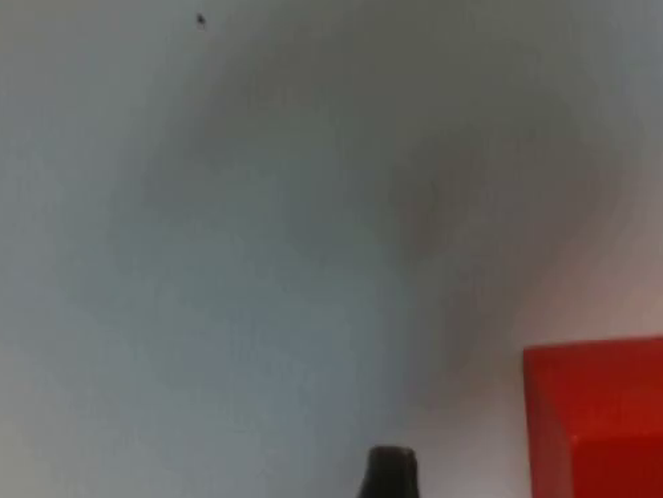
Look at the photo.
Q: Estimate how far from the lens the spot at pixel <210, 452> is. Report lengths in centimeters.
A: Approximately 18.9cm
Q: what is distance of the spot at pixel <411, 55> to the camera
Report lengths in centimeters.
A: Approximately 17.0cm
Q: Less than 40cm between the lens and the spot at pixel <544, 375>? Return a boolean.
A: True
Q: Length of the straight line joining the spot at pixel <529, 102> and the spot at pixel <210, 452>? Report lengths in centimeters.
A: Approximately 10.6cm
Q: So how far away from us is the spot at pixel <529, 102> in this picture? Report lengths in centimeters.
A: Approximately 17.0cm
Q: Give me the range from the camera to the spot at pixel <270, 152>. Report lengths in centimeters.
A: Approximately 17.5cm
